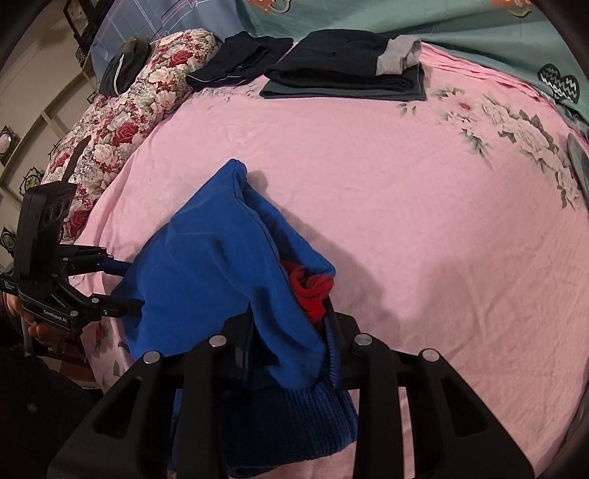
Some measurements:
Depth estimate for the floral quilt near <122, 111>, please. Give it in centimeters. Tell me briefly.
Close to 38.8 centimeters.

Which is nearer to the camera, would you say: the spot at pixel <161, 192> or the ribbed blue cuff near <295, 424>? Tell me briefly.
The ribbed blue cuff near <295, 424>.

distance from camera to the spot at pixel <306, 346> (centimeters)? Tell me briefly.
Depth: 9.1 centimeters.

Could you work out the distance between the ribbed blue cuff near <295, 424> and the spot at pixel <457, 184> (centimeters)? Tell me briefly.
About 22.8 centimeters, straight-line.

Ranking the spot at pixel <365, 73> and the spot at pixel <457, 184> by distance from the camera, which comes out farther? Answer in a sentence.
The spot at pixel <365, 73> is deeper.

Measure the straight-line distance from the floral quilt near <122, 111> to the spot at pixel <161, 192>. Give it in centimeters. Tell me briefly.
36.5 centimeters

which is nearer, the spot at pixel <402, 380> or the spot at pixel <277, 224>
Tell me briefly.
The spot at pixel <402, 380>, I think.

